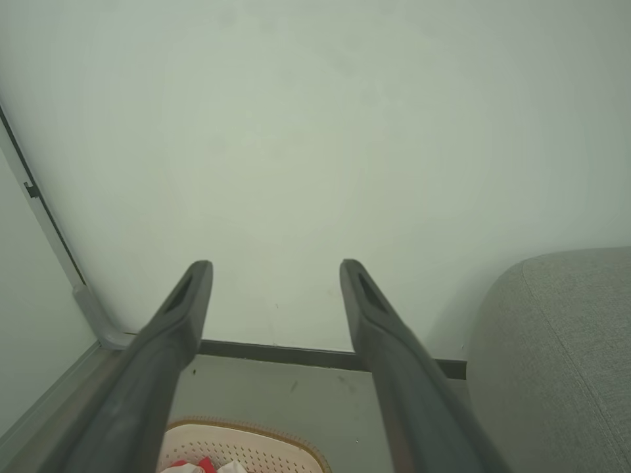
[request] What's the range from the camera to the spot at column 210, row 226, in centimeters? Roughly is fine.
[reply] The spot at column 210, row 226 sits about 63cm away.
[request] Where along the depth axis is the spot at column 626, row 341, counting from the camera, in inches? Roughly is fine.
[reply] Depth: 11in.
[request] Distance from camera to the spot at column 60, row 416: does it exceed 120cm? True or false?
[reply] false
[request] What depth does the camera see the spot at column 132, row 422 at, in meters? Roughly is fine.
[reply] Close to 0.06m.
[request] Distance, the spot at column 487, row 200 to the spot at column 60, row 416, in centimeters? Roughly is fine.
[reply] roughly 100cm
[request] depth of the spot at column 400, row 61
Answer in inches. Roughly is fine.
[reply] It's about 18in away.
